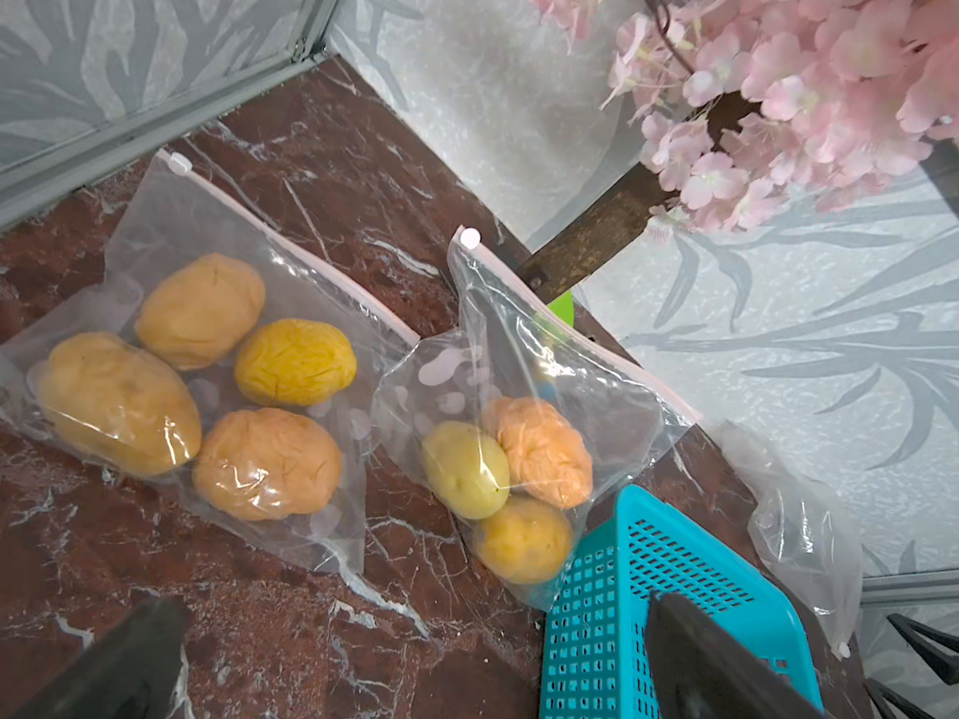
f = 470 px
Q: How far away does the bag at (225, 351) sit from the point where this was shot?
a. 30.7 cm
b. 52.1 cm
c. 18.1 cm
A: a
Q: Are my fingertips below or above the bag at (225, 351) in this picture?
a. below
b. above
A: a
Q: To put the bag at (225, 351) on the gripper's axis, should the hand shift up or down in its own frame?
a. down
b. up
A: a
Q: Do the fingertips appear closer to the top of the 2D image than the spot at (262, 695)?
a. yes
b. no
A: a
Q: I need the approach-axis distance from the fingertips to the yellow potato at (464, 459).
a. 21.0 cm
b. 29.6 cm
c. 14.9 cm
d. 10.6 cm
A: a
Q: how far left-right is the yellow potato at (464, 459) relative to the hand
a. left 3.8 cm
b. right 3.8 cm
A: b
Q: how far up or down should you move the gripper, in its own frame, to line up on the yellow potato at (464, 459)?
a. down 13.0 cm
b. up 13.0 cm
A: a
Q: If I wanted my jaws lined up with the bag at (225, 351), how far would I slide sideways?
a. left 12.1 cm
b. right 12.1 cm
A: a
